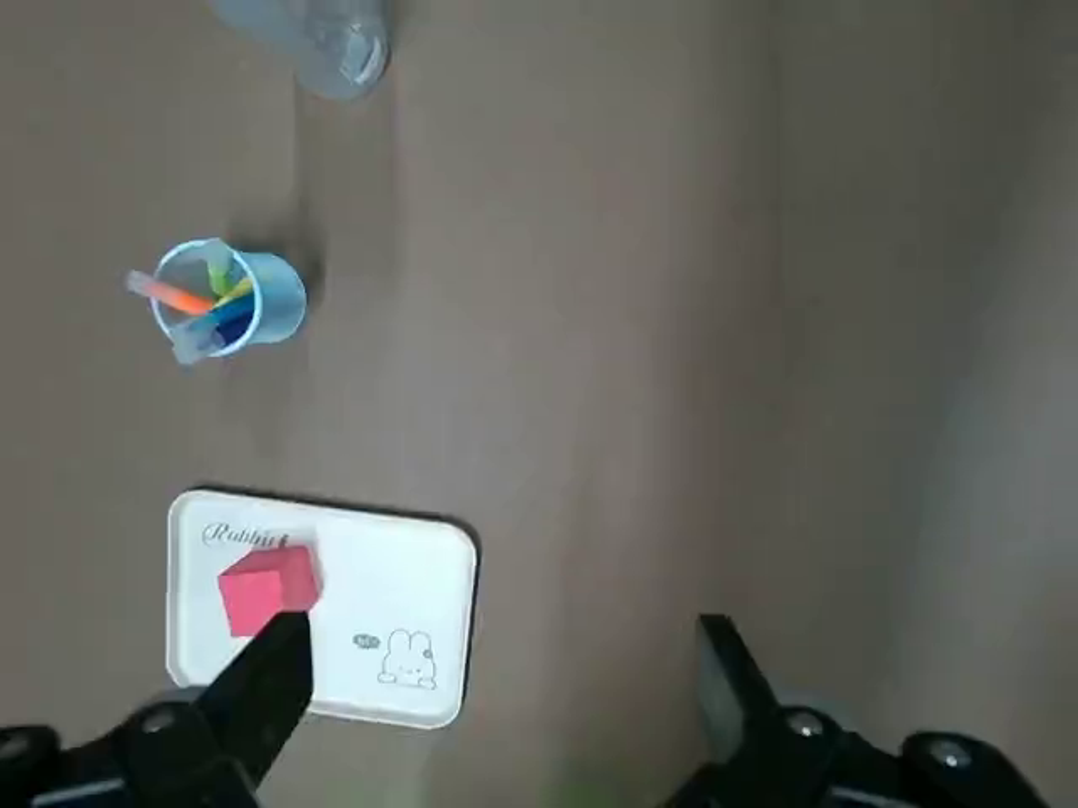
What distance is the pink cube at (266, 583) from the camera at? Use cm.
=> 57.9 cm
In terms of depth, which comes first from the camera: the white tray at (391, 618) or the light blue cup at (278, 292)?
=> the light blue cup
